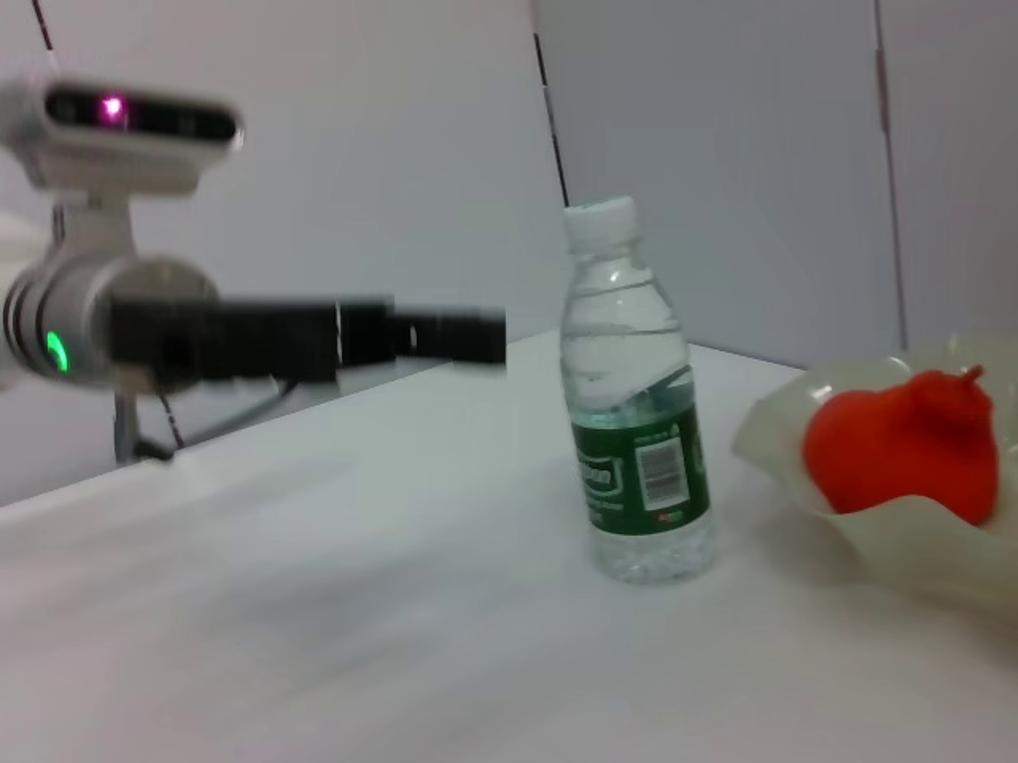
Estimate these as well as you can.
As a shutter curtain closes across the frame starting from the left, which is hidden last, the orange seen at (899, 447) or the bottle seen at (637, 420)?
The orange.
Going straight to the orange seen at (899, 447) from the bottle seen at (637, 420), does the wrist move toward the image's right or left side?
Right.
